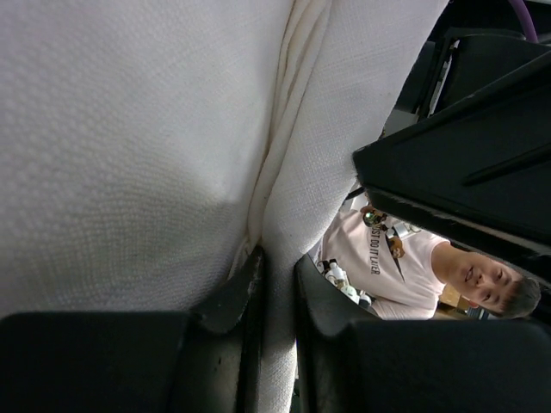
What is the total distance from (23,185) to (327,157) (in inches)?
3.79

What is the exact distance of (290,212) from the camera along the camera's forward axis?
0.126 metres

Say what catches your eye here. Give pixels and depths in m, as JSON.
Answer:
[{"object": "cloth", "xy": [130, 129], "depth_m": 0.070}]

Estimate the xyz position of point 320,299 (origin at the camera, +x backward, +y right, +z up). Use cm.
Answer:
(-8.5, 1.0, -2.3)

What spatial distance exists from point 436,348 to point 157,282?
7.9 cm

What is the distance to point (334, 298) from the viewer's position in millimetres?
86

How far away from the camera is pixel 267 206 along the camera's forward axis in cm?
13.1

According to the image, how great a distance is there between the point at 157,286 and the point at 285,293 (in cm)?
5.0

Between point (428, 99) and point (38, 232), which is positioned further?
point (428, 99)

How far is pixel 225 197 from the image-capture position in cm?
11.5

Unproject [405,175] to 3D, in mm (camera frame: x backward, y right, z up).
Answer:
(-110, 41, 10)

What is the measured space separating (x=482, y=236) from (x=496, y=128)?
0.054 metres

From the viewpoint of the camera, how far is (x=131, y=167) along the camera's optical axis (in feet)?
0.238

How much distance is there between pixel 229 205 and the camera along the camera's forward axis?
0.390ft

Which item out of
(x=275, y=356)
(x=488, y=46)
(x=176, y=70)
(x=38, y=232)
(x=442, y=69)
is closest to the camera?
(x=38, y=232)

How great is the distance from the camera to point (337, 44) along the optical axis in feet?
0.418

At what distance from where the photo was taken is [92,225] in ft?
0.220

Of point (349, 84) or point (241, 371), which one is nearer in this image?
point (241, 371)
